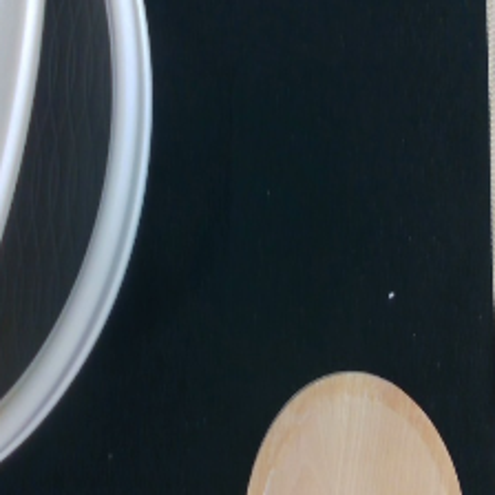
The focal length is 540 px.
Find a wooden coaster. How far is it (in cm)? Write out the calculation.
Pixel: (354, 443)
Edges: (266, 433), (438, 433)
Apparent size = 438 − 266 = 172 px
Actual size ≈ 9.8 cm
Depth = focal length × actual size ÷ apparent size = 540 × 9.8 ÷ 172 = 30.8 cm
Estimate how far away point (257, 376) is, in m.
0.314
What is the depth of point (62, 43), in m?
0.315
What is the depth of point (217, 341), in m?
0.314
